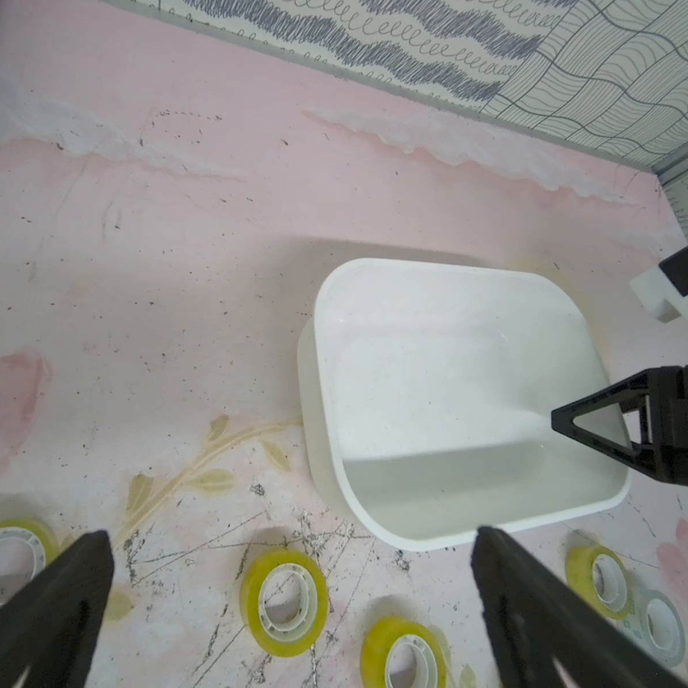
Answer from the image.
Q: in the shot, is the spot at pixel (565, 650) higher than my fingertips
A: no
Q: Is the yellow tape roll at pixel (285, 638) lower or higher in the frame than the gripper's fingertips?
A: lower
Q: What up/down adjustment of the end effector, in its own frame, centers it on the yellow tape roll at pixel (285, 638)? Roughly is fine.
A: 15 centimetres down
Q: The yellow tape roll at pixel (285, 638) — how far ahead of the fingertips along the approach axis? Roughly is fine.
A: 6 centimetres
